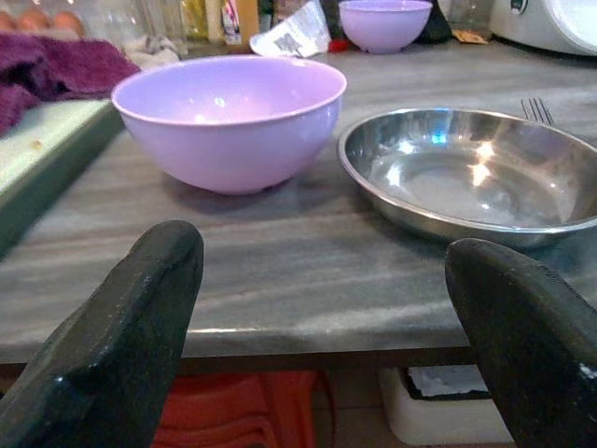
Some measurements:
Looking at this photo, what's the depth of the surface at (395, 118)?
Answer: 0.27 meters.
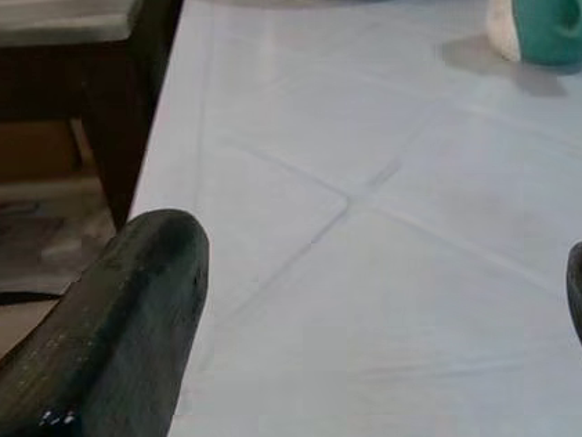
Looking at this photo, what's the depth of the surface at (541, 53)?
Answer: 0.33 meters.
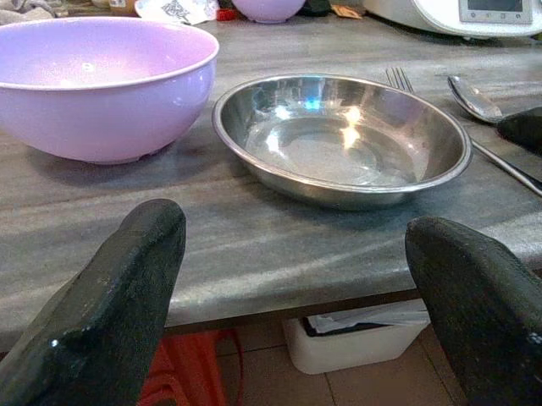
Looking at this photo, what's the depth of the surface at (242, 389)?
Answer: 0.78 meters.
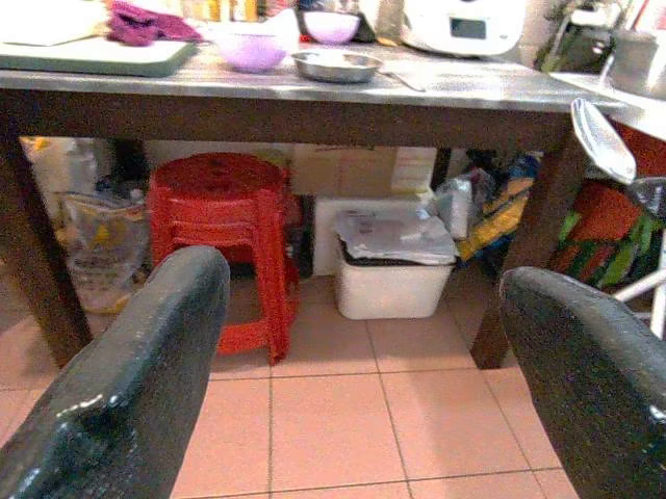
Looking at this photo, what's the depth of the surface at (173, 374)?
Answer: 0.07 meters.
